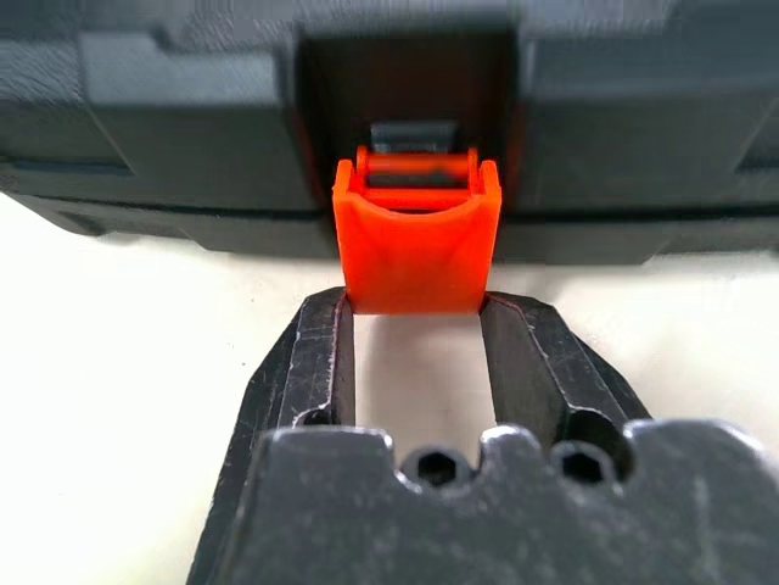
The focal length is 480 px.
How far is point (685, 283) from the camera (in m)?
0.105
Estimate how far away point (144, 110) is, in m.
0.070
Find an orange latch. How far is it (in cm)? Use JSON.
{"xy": [415, 246], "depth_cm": 8.1}
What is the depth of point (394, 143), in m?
0.082
